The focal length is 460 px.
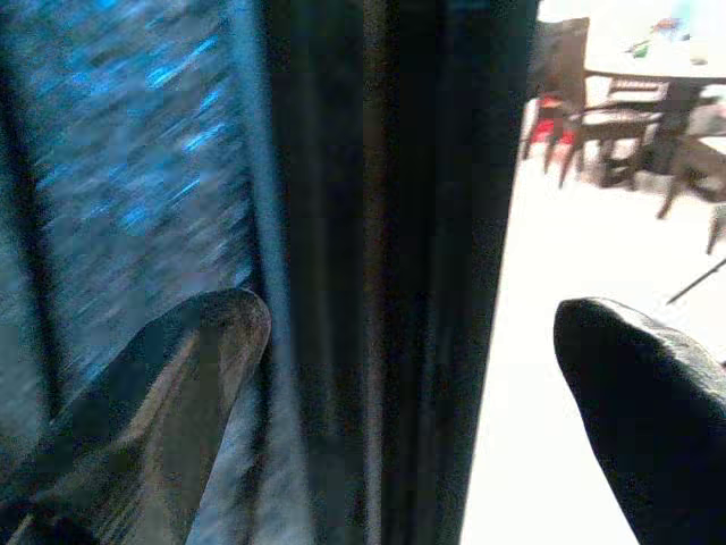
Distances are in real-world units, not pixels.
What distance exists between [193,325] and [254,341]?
2.7 cm

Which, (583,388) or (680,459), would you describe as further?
(583,388)

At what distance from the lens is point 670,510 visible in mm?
66

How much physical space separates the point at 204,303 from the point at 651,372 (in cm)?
7.6

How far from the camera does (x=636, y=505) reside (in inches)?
2.84

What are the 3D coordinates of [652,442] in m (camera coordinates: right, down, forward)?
(0.045, 0.027, 0.071)

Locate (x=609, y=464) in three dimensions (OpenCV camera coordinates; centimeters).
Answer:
(4.3, 3.4, 8.0)

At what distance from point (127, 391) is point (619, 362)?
78 millimetres

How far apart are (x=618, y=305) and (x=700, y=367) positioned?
0.021 meters

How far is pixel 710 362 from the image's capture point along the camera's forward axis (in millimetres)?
68

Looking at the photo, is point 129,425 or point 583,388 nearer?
point 129,425

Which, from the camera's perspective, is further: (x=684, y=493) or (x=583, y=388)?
(x=583, y=388)

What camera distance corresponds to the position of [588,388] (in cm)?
8.9

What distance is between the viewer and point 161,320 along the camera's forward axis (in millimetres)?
77

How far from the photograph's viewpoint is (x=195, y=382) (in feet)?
0.226

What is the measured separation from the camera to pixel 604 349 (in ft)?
0.277

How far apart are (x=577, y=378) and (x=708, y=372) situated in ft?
0.095

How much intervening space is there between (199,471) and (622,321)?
7.6 centimetres

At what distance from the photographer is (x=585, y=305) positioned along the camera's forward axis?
0.304 ft

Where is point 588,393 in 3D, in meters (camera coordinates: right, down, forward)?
(0.044, 0.024, 0.089)

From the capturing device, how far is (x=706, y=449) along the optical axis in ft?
0.200
